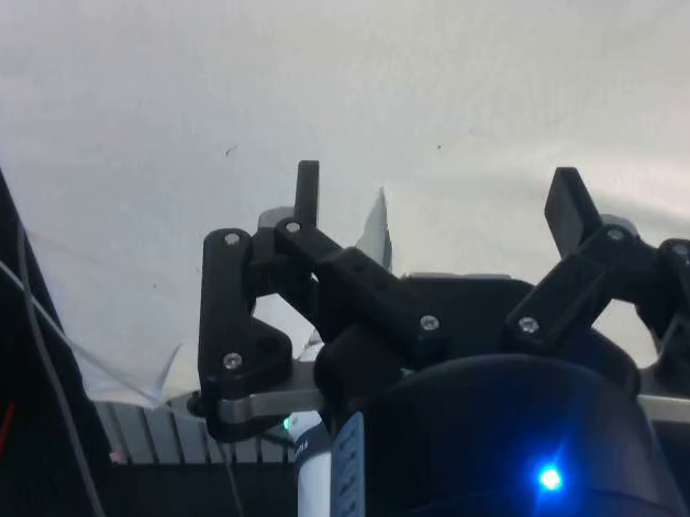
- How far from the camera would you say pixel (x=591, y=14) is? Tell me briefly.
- The camera is 0.552 m from pixel (x=591, y=14).
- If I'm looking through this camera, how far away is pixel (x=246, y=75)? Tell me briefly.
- 0.588 m.
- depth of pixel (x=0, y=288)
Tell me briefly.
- About 0.825 m.
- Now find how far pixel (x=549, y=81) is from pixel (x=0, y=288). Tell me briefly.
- 0.672 m or so.
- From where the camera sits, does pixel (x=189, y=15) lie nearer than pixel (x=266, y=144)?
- yes
